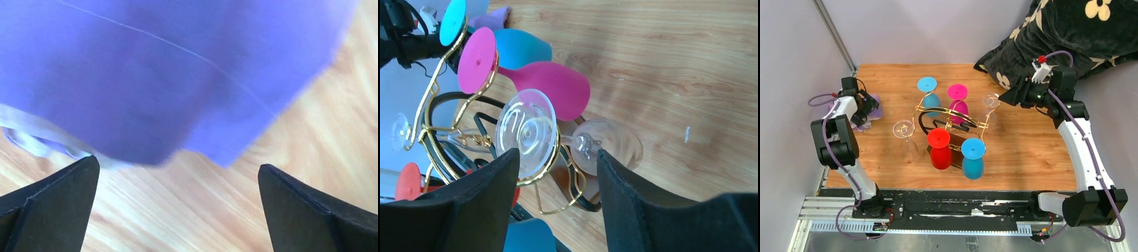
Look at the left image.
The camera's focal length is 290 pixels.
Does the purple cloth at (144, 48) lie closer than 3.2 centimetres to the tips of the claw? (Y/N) N
